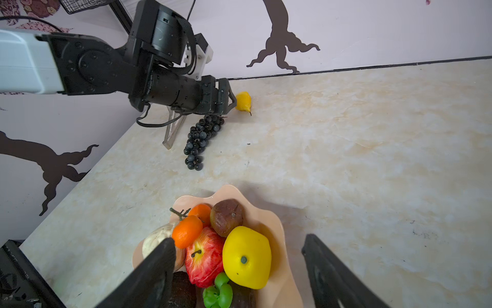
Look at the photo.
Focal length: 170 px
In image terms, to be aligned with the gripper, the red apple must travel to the right.
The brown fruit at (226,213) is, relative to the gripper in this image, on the left.
